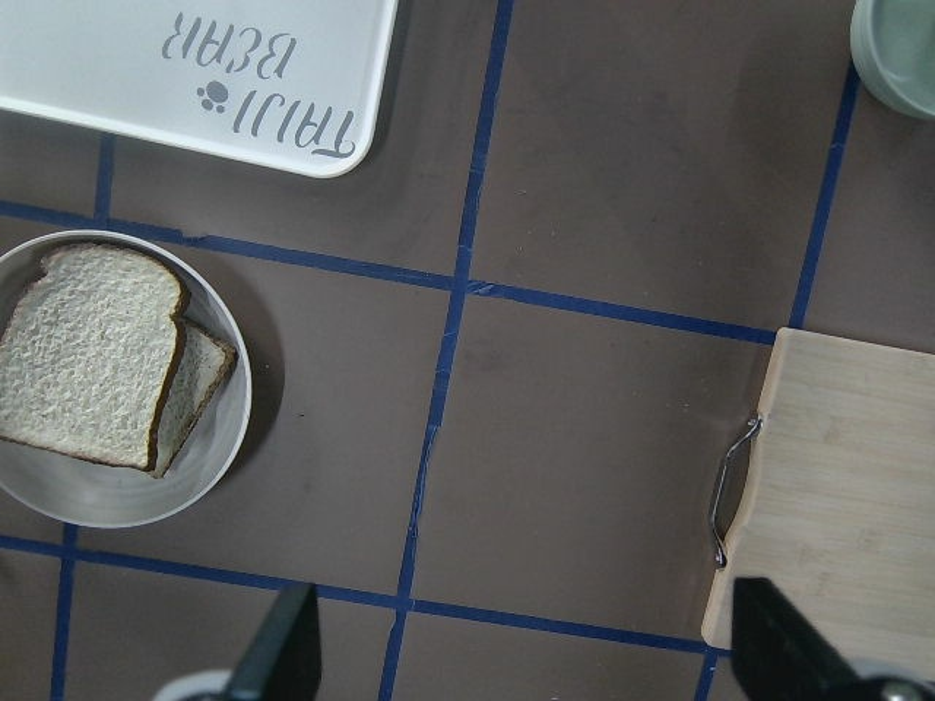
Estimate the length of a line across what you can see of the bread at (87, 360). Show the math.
True span ≈ 13.6 cm
Edges: (66, 453), (114, 247)
Span in the image = √((114 − 66)² + (453 − 247)²) = 212 px
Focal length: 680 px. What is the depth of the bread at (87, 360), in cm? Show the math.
Distance from the camera = focal length × true span ÷ span in the image = 680 × 13.6 ÷ 212 = 43.6 cm
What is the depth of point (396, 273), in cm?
46.9
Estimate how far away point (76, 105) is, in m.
0.45
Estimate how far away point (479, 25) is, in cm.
44.5
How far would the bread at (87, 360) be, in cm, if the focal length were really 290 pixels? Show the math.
Distance from the camera = focal length × true span ÷ span in the image = 290 × 13.6 ÷ 212 = 18.6 cm
